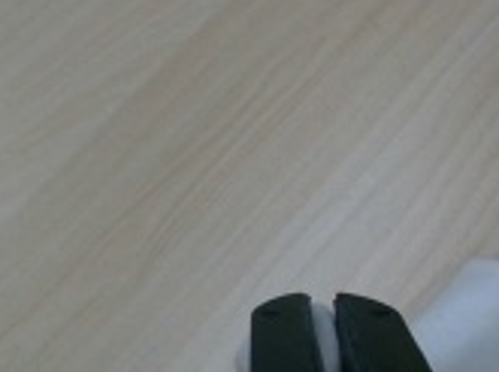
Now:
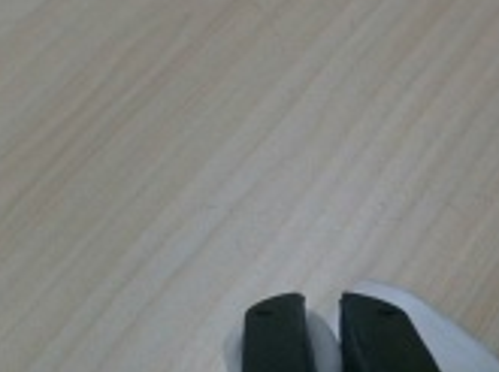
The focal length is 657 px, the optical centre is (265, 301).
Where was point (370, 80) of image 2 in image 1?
[476, 93]
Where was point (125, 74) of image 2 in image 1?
[271, 88]
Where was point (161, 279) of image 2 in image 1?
[308, 256]
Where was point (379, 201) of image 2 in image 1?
[485, 194]
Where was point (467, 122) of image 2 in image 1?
out of view
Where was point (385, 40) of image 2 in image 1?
[488, 59]
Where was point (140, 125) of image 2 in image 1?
[285, 131]
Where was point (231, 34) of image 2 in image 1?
[357, 55]
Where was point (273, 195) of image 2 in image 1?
[397, 188]
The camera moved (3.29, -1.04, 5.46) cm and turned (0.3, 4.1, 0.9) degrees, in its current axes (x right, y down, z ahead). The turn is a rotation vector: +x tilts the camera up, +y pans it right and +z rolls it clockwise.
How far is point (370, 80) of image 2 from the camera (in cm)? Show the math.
Match in image 1: (476, 93)
Lens distortion: small
With the camera's turn undone = (476, 93) rotated by (-0.3, -4.1, -0.9) degrees = (422, 98)
Disparity in x = 422 - 370 = 52 px
Pixels from centre = 422 - 265 = 157 px
Depth = (focal length * move right - pixels from centre * move ahead) / disparity = (657 * 3.29 - 157 * 5.46) / 52 = (2161.53 - 857.22) / 52 = 1304.31 / 52 = 25.1 cm
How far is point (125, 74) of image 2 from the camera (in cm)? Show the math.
Match in image 1: (271, 88)
Lens distortion: small
With the camera's turn undone = (271, 88) rotated by (-0.3, -4.1, -0.9) degrees = (221, 92)
Disparity in x = 221 - 125 = 96 px
Pixels from centre = 221 - 265 = -44 px
Depth = (focal length * move right - pixels from centre * move ahead) / disparity = (657 * 3.29 - (-44) * 5.46) / 96 = (2161.53 - (-240.24)) / 96 = 2401.77 / 96 = 25.0 cm
